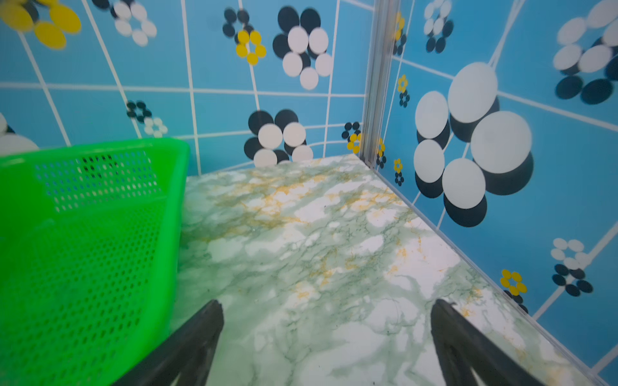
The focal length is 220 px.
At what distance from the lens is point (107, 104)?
37.9 cm

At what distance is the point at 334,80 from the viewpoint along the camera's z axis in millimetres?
482

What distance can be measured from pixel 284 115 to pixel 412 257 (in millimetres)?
374

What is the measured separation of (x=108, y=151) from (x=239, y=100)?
224 mm

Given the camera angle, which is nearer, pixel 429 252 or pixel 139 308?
pixel 139 308

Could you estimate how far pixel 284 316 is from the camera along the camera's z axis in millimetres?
225

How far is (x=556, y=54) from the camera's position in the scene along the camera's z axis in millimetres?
227

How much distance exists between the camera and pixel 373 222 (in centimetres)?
34.9

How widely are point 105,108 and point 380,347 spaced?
0.551 metres

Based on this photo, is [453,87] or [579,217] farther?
[453,87]

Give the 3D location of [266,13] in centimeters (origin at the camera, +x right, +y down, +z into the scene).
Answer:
(-10.9, -29.6, 39.0)

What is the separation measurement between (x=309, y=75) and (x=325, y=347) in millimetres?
451

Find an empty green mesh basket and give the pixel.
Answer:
(100, 150)

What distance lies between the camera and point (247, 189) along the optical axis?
0.410 metres

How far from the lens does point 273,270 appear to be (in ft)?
0.886

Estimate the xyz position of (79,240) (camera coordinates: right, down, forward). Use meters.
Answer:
(-0.340, 0.068, 0.296)

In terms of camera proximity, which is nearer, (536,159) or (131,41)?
(536,159)

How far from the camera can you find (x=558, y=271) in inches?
9.84
